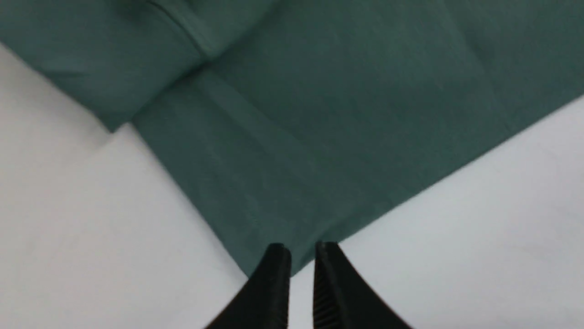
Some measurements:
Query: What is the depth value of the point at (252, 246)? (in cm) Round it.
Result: Maybe 22 centimeters.
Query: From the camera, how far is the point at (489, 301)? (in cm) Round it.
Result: 23 centimeters or so.
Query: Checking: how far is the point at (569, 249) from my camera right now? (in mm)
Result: It's roughly 224 millimeters from the lens.
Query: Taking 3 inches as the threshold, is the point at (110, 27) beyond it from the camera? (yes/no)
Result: Yes
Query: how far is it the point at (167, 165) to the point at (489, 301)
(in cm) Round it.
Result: I get 19 centimeters.
